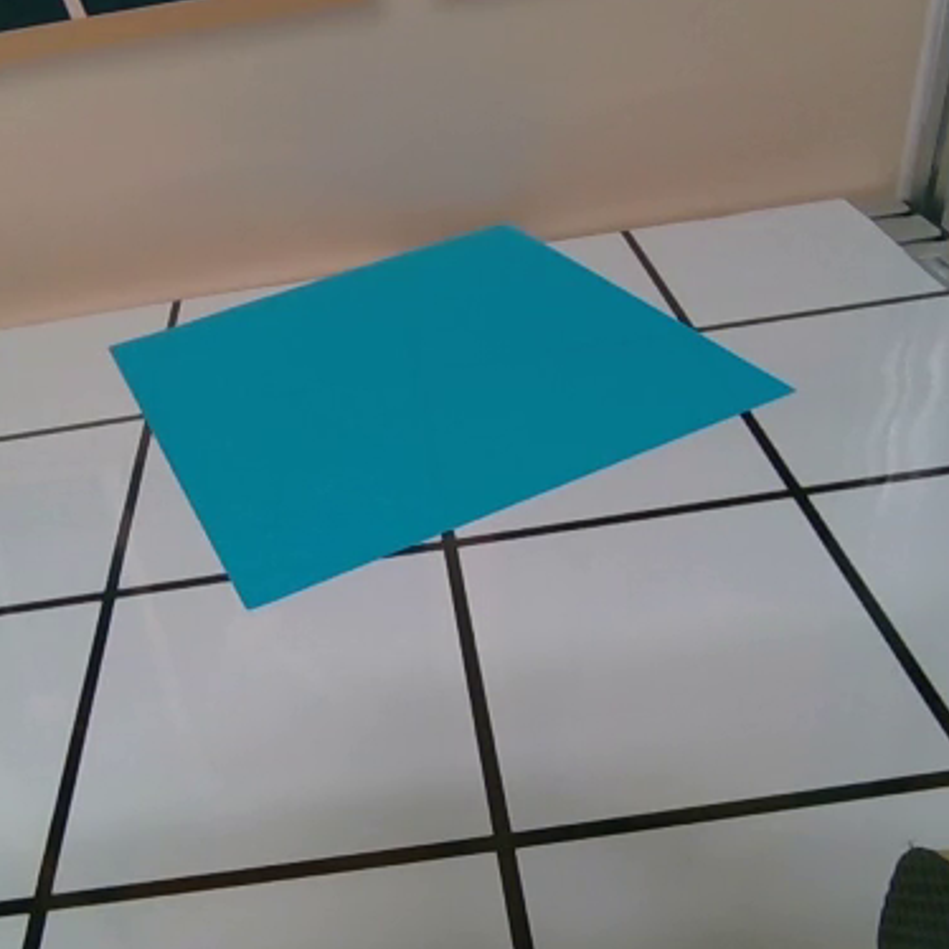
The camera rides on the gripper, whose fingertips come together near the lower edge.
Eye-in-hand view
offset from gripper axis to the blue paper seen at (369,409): 0.3 in to the left, 1.7 in down
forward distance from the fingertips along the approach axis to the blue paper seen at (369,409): 10.6 in
